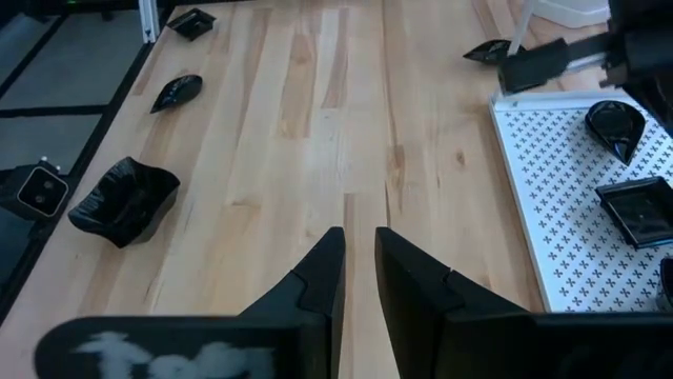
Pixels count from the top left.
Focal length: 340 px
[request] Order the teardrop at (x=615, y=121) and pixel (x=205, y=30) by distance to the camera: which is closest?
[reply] teardrop at (x=615, y=121)
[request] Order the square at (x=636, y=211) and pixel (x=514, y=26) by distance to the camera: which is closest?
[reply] square at (x=636, y=211)
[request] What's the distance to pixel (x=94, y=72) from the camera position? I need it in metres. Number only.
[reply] 2.16
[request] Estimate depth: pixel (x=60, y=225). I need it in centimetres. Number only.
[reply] 37
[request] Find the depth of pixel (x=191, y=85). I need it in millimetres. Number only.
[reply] 473
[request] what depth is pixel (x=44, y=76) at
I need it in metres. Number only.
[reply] 2.18
